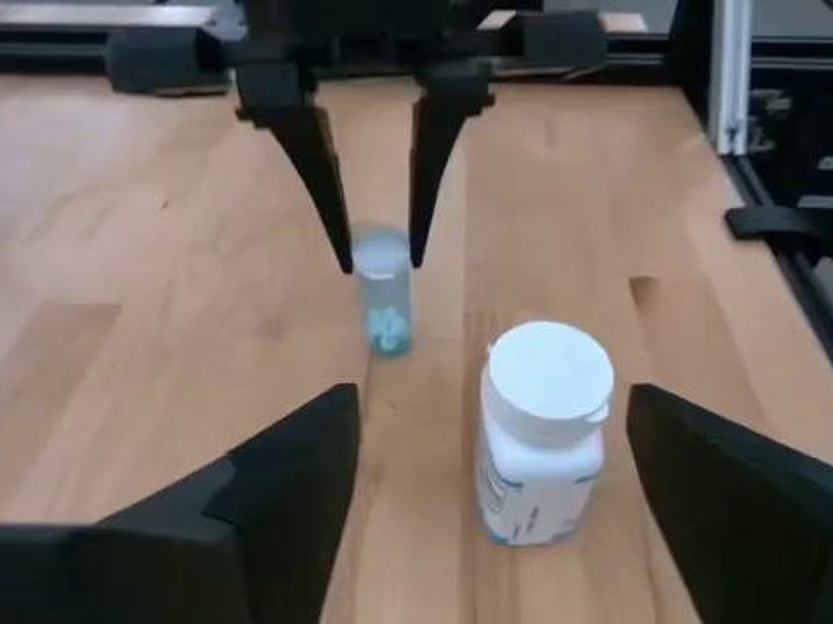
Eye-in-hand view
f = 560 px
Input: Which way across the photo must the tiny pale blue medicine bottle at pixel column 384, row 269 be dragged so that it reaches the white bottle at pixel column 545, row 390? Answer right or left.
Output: Right
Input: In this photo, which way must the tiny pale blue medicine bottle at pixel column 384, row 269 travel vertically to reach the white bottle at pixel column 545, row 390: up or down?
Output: Down
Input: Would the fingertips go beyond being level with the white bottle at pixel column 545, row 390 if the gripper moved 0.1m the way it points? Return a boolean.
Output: True
